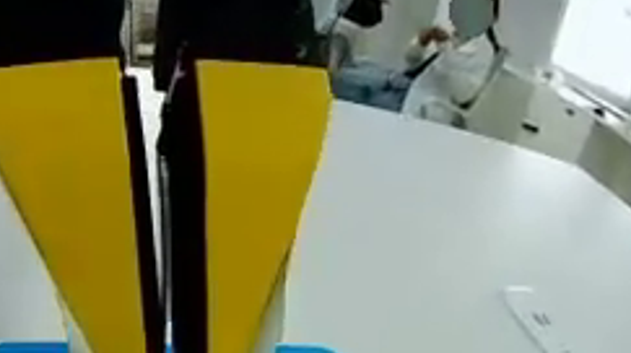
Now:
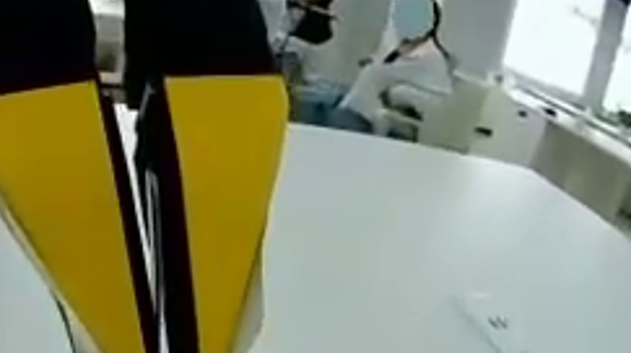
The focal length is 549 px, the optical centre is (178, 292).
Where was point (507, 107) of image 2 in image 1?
[555, 104]
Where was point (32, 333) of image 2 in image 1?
[38, 299]
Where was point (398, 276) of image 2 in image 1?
[441, 262]
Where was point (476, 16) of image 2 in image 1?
[527, 11]
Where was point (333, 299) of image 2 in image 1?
[372, 281]
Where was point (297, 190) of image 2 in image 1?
[340, 167]
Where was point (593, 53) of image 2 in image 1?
out of view
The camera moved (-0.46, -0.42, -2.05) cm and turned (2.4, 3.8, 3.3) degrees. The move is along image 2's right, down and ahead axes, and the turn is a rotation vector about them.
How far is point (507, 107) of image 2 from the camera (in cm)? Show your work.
Same point in image 1: (555, 104)
Lens distortion: too large to triangulate
Depth ≈ 267.0 cm
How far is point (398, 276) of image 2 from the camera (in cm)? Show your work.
Same point in image 1: (441, 262)
Lens distortion: too large to triangulate
Depth ≈ 41.1 cm
